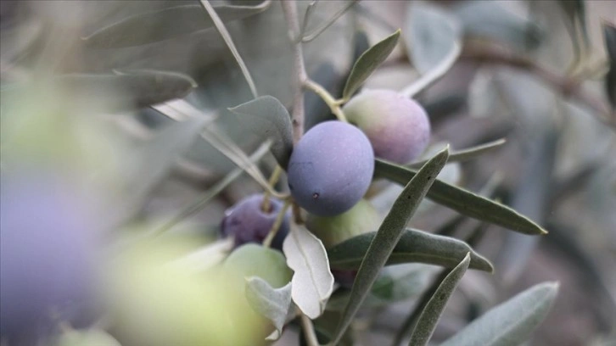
Operator: Compute the depth of pixel column 21, row 231 in camera coordinates.
(1) 272 mm (2) 400 mm (3) 185 mm
Robot: (3) 185 mm
Operator: From this vantage point, how far off is the unripe green olive at column 390, row 124?
(1) 721 mm (2) 417 mm (3) 241 mm
Robot: (3) 241 mm
Operator: How far is the olive leaf at column 462, row 200 to the ripe purple olive at column 330, row 168?
(1) 30 mm (2) 60 mm
Robot: (1) 30 mm
Operator: Estimate the distance between the camera and the olive leaf at column 462, row 200.
(1) 57 mm (2) 231 mm (3) 115 mm (4) 28 mm
Robot: (2) 231 mm
